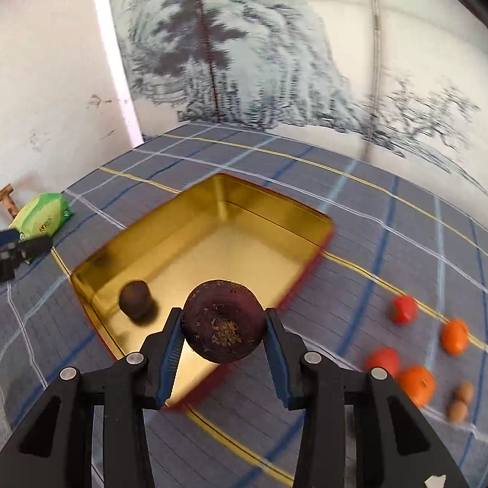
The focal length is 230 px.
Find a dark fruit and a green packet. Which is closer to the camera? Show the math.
Dark fruit: pixel (223, 315), depth ~ 10.1 cm
Green packet: pixel (45, 212), depth ~ 31.5 cm
Compare the depths: 10.1 < 31.5
Answer: dark fruit
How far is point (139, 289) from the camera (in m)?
0.215
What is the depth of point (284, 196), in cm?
25.5
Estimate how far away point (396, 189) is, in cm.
34.0
